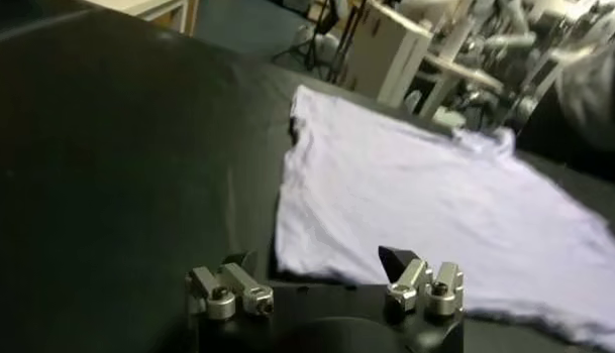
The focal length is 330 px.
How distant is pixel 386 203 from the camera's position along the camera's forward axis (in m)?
0.388

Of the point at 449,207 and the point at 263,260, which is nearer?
the point at 263,260

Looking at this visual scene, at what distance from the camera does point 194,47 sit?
22.71 inches

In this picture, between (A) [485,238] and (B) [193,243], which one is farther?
(A) [485,238]

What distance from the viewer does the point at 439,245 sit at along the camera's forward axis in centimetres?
35.8

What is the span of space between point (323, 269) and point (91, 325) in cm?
15.9

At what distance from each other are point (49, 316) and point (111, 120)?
0.711 ft

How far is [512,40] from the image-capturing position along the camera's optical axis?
7.882ft

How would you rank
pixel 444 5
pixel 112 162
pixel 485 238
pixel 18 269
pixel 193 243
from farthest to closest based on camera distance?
pixel 444 5, pixel 485 238, pixel 112 162, pixel 193 243, pixel 18 269

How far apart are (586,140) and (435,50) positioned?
695 mm

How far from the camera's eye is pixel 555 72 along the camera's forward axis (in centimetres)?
185.3

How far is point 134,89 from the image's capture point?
406mm

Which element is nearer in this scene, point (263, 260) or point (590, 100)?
point (263, 260)

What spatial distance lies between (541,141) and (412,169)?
1.150 m

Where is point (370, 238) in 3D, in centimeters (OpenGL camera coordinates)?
(6.1, -6.1, -32.6)

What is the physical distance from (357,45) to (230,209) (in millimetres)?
1725

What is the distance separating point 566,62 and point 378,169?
201.9 cm

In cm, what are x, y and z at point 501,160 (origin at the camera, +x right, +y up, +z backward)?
(38.7, 3.1, -65.9)

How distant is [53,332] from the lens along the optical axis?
0.587ft

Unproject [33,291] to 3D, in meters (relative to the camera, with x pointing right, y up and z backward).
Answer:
(-0.160, -0.067, -0.191)

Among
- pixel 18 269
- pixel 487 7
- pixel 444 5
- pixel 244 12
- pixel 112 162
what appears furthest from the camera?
pixel 244 12

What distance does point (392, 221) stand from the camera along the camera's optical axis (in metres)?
0.364

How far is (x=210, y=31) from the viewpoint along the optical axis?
3.337m
